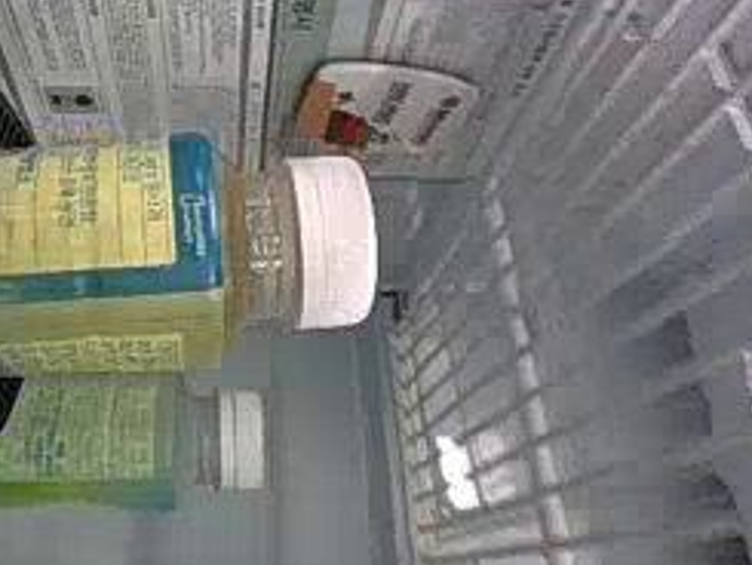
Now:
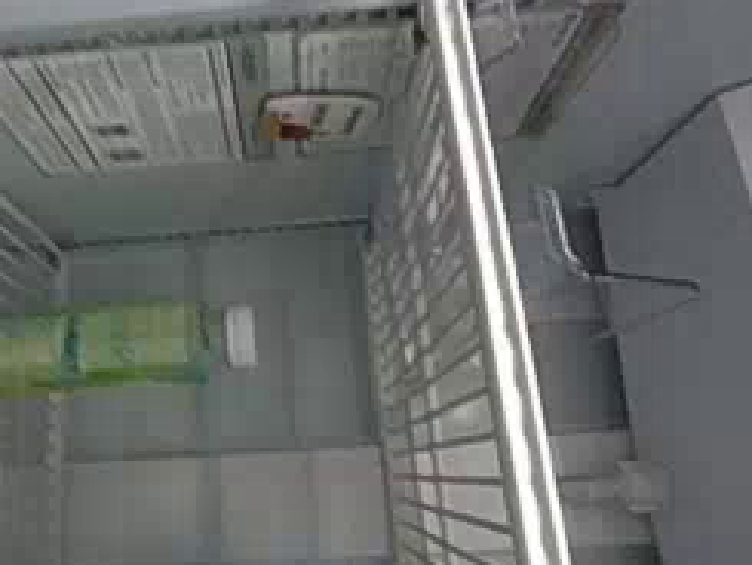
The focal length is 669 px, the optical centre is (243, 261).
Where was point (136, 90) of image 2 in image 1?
[117, 19]
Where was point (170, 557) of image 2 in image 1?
out of view
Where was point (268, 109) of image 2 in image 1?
[319, 80]
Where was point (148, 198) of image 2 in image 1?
hidden
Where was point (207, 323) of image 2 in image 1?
[187, 415]
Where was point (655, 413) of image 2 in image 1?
out of view
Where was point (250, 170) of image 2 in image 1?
hidden
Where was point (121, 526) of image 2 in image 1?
out of view
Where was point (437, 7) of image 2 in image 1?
out of view
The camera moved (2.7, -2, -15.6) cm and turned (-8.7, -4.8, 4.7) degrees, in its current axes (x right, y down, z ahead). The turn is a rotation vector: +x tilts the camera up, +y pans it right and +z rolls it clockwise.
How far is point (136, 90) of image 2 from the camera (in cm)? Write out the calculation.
Same point in image 1: (117, 19)
Lens distortion: small
Without the rotation = (117, 19) rotated by (8.7, 4.8, -4.7) degrees = (143, -89)
Disparity in y = -89 − 90 = -179 px
Pixels from centre = -89 − 261 = -350 px
Depth = (focal length × move down − pixels from centre × move ahead) / disparity = (669 × (-2) − (-350) × (-15.6)) / (-179) = (-1338 − 5460) / (-179) = -6798 / (-179) = 38.0 cm
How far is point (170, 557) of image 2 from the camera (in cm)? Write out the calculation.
Same point in image 1: out of view, so can't triangulate
Estimated depth ≈ 53.3 cm
